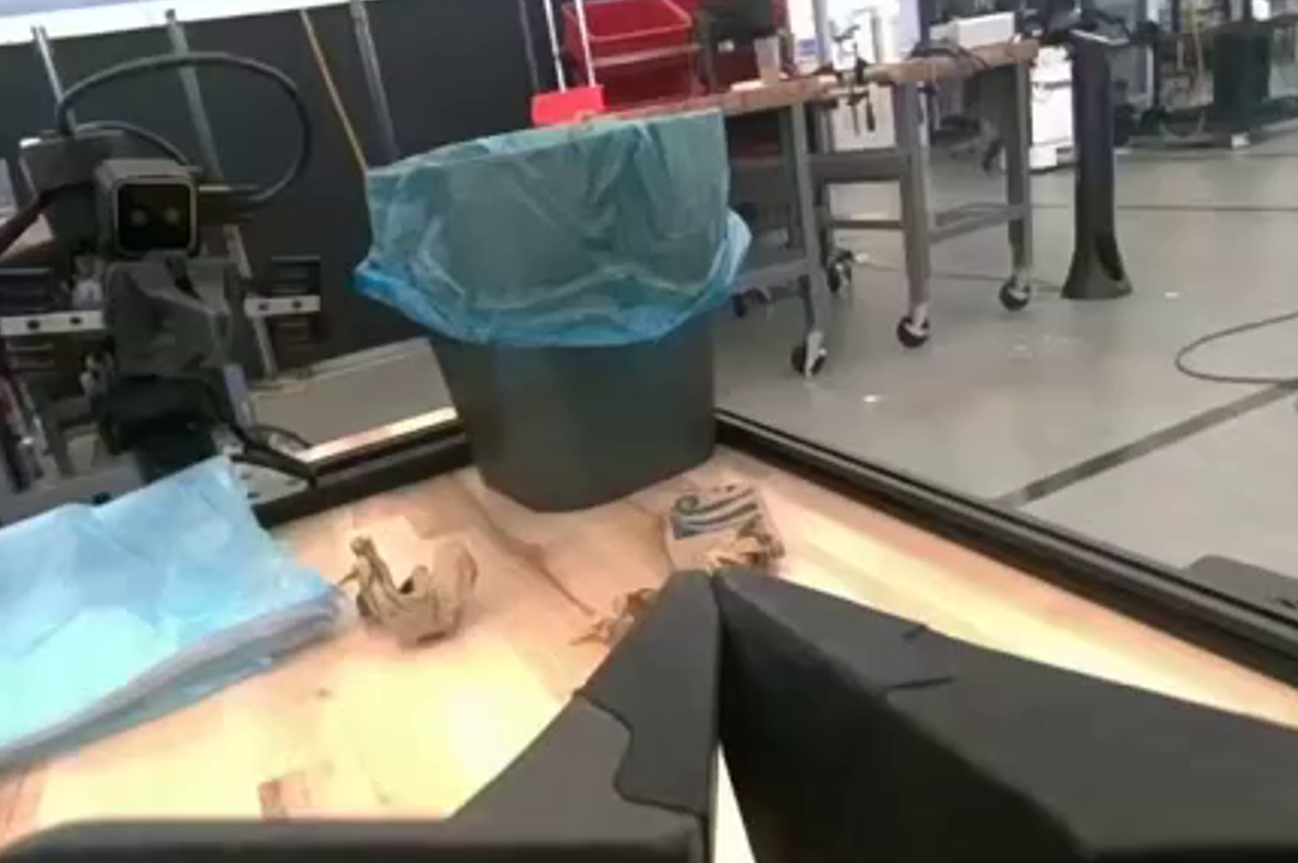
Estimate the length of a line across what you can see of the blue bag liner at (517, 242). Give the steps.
Real size ≈ 23.9 cm
Edges: (367, 260), (739, 218)
Size in the image = √((739 − 367)² + (260 − 218)²) = 374 px
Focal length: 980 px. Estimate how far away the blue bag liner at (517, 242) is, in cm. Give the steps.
Depth = focal length × real size ÷ size in the image = 980 × 23.9 ÷ 374 = 62.6 cm
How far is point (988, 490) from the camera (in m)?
2.353
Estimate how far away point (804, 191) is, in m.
3.471
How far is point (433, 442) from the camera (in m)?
0.806
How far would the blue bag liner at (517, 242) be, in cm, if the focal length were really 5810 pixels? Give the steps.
Depth = focal length × real size ÷ size in the image = 5810 × 23.9 ÷ 374 = 371.3 cm
